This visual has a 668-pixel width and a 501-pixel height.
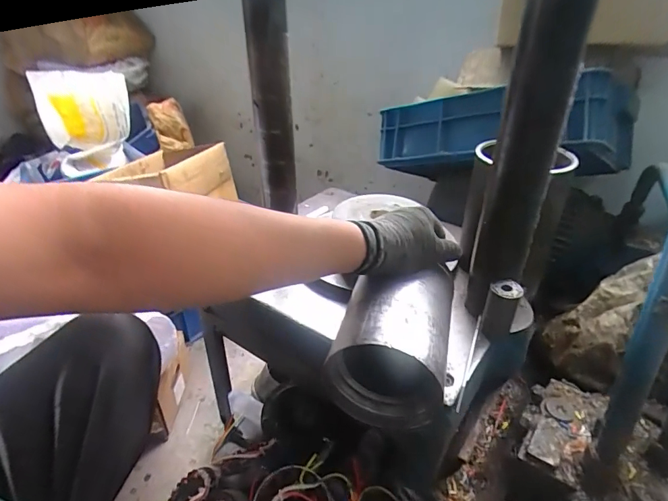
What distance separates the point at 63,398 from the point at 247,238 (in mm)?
293

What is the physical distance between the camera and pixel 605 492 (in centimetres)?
47.9

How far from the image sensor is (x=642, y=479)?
48.7cm

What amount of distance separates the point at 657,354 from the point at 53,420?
612mm

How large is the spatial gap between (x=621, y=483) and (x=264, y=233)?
0.484 m

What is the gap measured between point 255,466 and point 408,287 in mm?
463

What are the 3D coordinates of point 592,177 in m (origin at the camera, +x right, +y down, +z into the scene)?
(0.535, -0.151, 0.894)

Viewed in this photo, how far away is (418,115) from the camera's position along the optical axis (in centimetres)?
84.3

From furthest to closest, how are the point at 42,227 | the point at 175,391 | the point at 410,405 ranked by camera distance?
1. the point at 175,391
2. the point at 410,405
3. the point at 42,227

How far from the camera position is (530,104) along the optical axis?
1.491 ft

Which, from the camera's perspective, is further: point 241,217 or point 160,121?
point 160,121

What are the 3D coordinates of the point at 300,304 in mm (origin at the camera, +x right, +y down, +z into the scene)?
(-48, 77, 619)

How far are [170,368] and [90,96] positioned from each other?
0.729m

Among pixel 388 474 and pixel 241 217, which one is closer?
pixel 241 217

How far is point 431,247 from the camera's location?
49.0cm

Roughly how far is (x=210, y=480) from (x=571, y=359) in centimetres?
62.9

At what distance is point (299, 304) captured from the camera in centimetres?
61.8

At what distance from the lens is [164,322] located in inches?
31.38

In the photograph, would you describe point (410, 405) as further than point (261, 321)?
No

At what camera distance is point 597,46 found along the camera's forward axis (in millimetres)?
656

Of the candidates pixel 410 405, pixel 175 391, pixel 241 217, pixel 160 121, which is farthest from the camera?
pixel 160 121

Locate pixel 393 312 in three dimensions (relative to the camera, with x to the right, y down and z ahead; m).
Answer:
(0.059, 0.061, 0.426)

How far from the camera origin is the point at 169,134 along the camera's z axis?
4.667 ft
